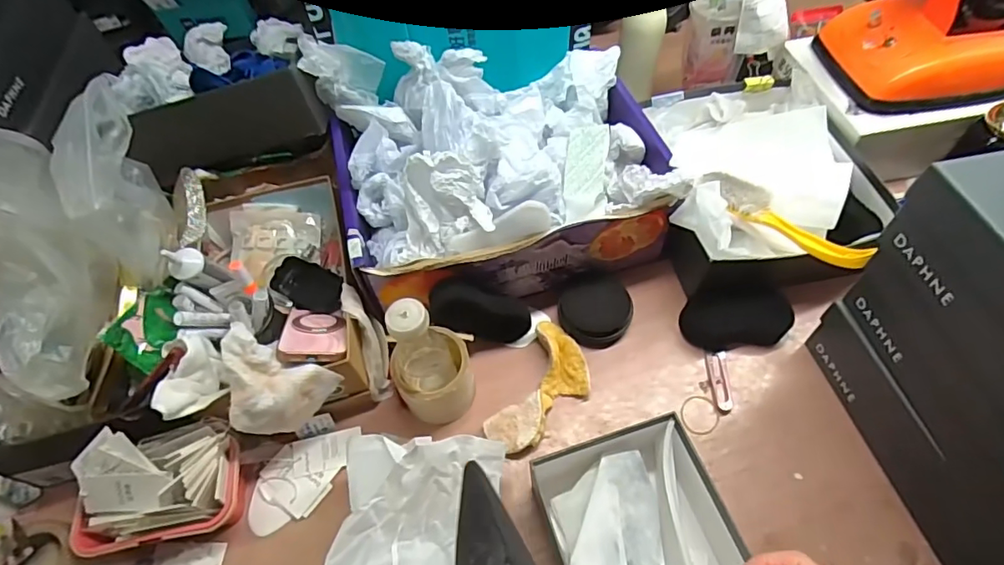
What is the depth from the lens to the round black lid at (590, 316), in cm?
70.2
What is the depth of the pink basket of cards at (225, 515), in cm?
56.4
